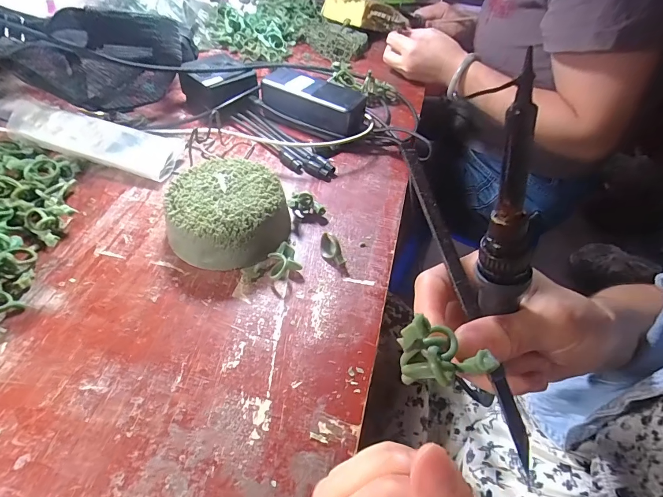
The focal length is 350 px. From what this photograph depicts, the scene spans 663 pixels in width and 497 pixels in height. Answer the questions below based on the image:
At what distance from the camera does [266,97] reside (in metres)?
0.454

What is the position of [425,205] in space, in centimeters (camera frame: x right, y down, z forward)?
(5.0, -2.3, 18.5)

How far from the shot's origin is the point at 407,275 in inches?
21.05

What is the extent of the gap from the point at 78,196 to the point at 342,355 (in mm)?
311

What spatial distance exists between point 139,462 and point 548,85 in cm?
63.8

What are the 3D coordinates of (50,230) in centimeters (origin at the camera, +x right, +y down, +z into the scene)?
(-24.8, -1.6, 31.0)

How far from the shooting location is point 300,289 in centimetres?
30.1

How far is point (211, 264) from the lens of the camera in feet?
0.991

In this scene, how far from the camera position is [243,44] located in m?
0.597

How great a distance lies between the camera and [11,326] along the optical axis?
26.1cm

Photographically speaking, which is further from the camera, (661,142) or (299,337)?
(661,142)

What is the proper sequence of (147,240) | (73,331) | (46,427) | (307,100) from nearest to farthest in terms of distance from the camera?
(46,427)
(73,331)
(147,240)
(307,100)

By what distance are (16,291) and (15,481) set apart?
141 millimetres

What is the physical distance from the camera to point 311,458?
21.9 centimetres

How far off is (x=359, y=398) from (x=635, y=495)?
17.9 centimetres

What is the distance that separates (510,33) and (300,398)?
567 millimetres

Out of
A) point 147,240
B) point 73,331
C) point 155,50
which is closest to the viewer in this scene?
point 73,331

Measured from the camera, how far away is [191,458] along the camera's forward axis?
21.4 centimetres

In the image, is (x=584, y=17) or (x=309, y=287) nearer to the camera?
(x=309, y=287)

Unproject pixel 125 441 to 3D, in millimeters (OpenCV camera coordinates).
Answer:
(-128, 120, 218)

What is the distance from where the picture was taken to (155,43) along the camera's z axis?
1.182ft

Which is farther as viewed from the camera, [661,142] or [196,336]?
[661,142]

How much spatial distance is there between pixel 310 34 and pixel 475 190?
0.418 meters
